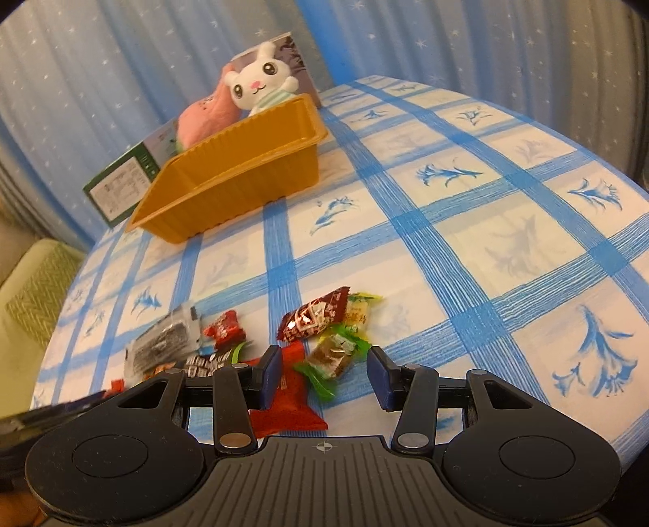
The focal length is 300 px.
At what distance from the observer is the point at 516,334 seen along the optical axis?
147 mm

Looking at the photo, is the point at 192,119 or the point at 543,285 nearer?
the point at 543,285

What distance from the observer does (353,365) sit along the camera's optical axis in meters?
0.176

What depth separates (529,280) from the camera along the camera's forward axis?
0.164 m

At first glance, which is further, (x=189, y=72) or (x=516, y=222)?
(x=189, y=72)

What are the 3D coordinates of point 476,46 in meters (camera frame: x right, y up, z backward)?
(0.407, 0.627, -0.552)

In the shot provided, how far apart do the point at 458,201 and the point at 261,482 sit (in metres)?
0.254

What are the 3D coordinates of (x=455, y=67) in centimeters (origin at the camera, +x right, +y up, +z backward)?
(35.6, 57.5, -61.4)

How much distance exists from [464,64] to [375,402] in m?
0.853

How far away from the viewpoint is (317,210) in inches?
11.93

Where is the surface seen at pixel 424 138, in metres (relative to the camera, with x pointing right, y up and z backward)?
(0.125, 0.176, -0.333)

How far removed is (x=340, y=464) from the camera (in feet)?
0.165

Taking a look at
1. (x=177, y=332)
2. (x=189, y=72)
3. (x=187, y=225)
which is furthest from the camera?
(x=189, y=72)

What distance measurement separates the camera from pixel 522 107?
0.688m

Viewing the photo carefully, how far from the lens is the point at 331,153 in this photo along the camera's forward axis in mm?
385

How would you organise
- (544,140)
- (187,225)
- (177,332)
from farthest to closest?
(187,225) > (544,140) > (177,332)

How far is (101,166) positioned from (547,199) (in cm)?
132.7

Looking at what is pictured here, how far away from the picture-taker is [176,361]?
0.205 meters

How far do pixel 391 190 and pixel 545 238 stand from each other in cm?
15.3

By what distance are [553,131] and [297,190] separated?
1.084 ft

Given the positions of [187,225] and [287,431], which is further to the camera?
[187,225]

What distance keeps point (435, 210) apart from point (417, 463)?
8.94 inches

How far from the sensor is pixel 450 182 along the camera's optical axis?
0.848 feet
